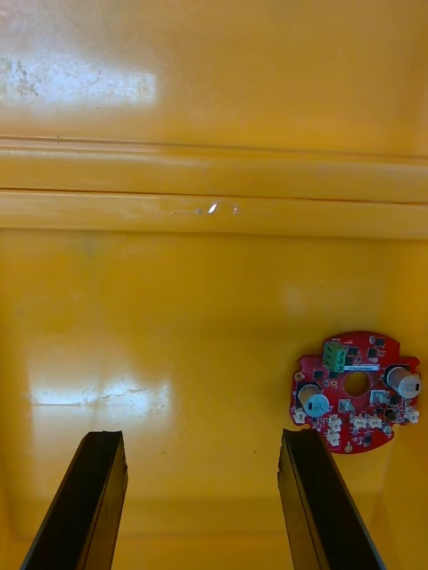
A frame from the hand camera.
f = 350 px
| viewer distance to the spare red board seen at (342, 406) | 24.2 cm |
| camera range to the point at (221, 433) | 25.8 cm |
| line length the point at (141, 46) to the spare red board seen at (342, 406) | 25.2 cm |
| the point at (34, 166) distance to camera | 13.3 cm |
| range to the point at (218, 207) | 14.1 cm |
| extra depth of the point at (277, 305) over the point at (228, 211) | 8.5 cm |
